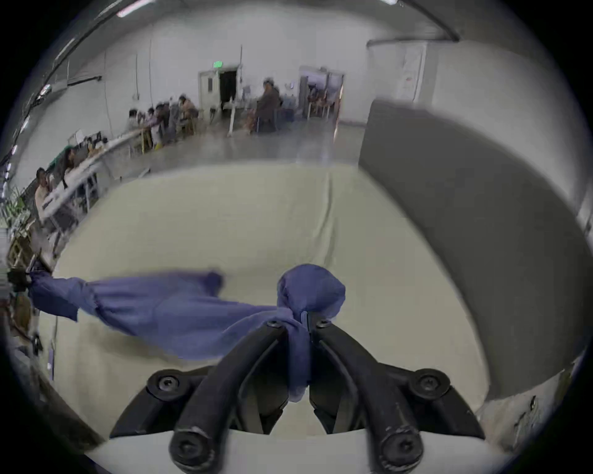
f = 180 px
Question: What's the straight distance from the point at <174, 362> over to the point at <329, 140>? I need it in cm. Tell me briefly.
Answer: The estimated distance from the point at <329, 140> to the point at <174, 362> is 435.9 centimeters.

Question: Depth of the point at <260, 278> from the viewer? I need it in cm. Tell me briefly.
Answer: Measured from the camera, the point at <260, 278> is 45.6 centimeters away.

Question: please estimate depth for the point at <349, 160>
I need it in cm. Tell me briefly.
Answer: The distance between the lens and the point at <349, 160> is 276.1 centimeters.

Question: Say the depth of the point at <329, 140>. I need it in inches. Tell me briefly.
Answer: The estimated depth of the point at <329, 140> from the camera is 143.7 inches.

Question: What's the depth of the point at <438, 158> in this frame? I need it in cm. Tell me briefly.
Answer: The estimated depth of the point at <438, 158> from the camera is 46.6 centimeters.

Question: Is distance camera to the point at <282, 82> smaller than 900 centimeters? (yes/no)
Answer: Yes.

